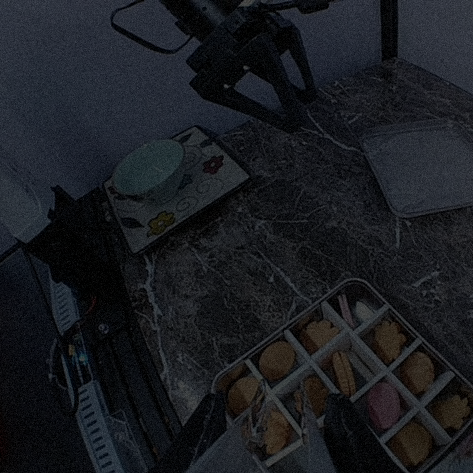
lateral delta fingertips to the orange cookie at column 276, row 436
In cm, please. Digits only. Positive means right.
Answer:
+0.1
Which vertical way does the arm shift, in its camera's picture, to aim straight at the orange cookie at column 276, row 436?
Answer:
down
